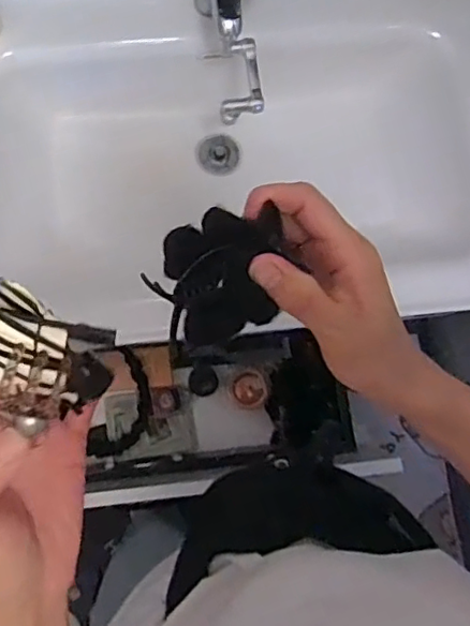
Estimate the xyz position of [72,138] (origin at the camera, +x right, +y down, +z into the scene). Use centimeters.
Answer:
(-23.3, -25.3, 81.9)

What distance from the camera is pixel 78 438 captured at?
1.210ft

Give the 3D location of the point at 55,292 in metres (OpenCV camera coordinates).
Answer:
(-0.238, -0.035, 0.795)

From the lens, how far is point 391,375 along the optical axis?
0.341 meters

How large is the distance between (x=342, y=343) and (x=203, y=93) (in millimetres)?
655

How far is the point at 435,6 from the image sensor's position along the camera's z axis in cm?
78.3

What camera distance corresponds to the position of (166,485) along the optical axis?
0.846m

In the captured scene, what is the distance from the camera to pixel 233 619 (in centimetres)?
45.6

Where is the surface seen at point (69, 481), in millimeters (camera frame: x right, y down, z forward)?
(-95, 89, 365)

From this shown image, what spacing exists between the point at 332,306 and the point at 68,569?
20.4 cm

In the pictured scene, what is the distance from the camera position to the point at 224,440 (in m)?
0.959

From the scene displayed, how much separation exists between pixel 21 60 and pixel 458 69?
0.599 m

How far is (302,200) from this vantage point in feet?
1.044

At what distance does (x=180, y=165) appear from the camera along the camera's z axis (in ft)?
2.918

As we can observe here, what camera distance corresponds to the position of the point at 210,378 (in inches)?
37.53
